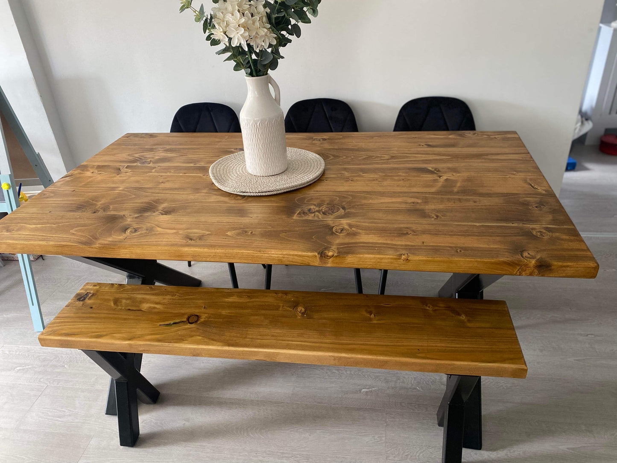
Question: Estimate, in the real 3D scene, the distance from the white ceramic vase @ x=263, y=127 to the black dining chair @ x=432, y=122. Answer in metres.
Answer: 1.02m

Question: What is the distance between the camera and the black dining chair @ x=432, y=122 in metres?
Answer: 2.47m

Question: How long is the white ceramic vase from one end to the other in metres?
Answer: 0.29m

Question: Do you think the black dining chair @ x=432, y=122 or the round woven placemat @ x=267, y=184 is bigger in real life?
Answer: the black dining chair

